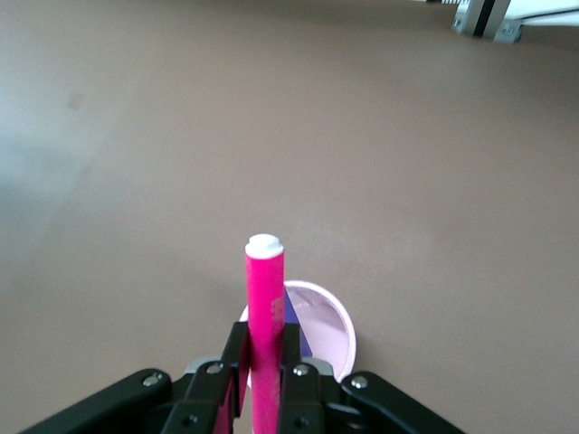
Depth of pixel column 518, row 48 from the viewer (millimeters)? Approximately 411 mm.
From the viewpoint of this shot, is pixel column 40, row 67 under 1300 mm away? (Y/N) Y.
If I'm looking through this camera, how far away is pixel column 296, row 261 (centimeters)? Approximately 37.9 cm.
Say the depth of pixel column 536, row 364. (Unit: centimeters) Approximately 30.4 cm.
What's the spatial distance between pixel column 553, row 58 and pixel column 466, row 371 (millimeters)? Approximately 362 mm.
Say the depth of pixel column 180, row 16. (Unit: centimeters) Approximately 55.3 cm.
